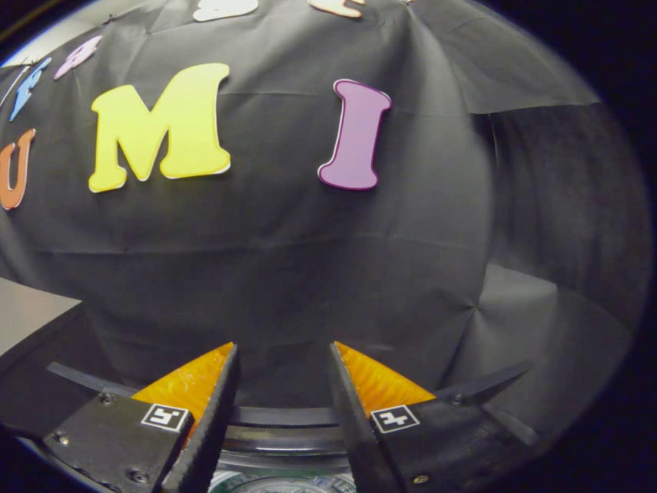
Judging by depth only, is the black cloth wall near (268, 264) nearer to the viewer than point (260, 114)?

no

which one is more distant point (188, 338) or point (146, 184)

point (188, 338)

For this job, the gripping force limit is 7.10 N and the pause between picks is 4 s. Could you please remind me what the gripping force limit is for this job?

The gripping force limit for this job is 7.10 N.

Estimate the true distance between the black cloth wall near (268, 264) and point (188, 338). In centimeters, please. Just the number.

34.8

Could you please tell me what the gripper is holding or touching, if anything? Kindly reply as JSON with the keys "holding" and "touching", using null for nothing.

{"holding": null, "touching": null}

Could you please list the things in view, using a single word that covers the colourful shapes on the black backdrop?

Letters

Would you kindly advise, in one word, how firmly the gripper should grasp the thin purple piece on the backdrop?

Gently

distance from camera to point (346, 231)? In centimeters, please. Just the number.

58.1

